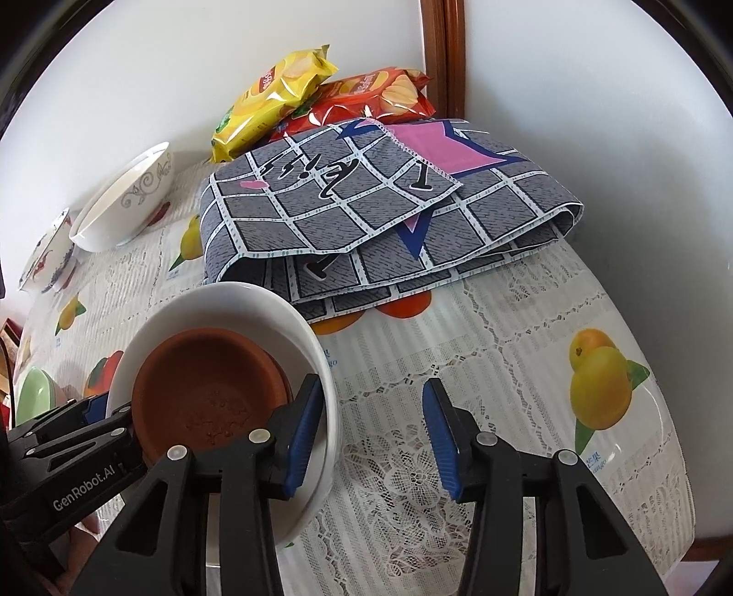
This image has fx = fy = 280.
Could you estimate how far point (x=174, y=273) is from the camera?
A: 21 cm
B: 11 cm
A
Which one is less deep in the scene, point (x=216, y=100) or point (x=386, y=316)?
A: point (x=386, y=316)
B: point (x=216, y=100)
A
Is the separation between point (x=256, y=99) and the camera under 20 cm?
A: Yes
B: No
B
